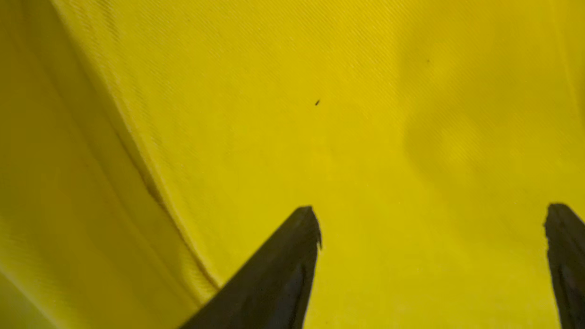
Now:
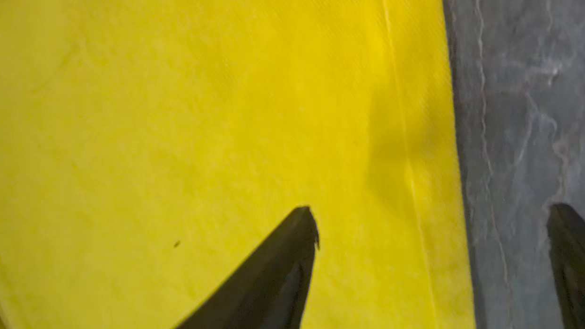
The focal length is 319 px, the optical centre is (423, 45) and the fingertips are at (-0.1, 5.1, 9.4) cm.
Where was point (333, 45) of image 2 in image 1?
out of view
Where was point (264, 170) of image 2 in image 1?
[396, 6]
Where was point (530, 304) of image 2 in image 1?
out of view
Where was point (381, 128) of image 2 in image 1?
out of view
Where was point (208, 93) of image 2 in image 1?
out of view
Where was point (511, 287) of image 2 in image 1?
out of view
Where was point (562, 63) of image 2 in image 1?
out of view
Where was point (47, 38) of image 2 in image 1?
out of view
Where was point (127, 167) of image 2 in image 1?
[267, 27]
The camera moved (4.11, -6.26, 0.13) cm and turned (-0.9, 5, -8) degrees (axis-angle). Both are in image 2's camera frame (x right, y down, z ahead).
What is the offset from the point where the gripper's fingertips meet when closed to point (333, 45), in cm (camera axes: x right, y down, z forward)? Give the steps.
Match in image 1: out of view, so can't triangulate
Depth ≈ 11.1 cm
Right of the camera = (x - centre x) × depth / focal length = (333 - 423) × 11.1 / 319 = -3.1 cm
Down from the camera = (y - centre y) × depth / focal length = (45 - 45) × 11.1 / 319 = 0.0 cm
From the fingertips = (right, down, depth) - fingertips = (-3.1, 0.0, 11.1) - (-0.1, 5.1, 9.4) = (-3.0, -5.1, 1.7) cm
Between the fingers? no
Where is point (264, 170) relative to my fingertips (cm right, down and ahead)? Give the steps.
Match in image 1: (396, 6)
Lens distortion: small
With the camera's turn undone = (396, 6) rotated by (0.9, -5, 8) degrees = (374, -5)
Shift in y = -5 - 170 = -175 px
Pixels from centre = -5 - 45 = -50 px
Depth = (focal length × move down - pixels from centre × move ahead) / shift = (319 × (-6.26) - (-50) × 0.13) / (-175) = (-1996.94 - (-6.5)) / (-175) = -1990.44 / (-175) = 11.4 cm
Right of the camera ≈ -5.7 cm
Down from the camera ≈ 4.2 cm
From the fingertips = (right, down, depth) - fingertips = (-5.7, 4.2, 11.4) - (-0.1, 5.1, 9.4) = (-5.6, -0.9, 2.0) cm
Between the fingers? no
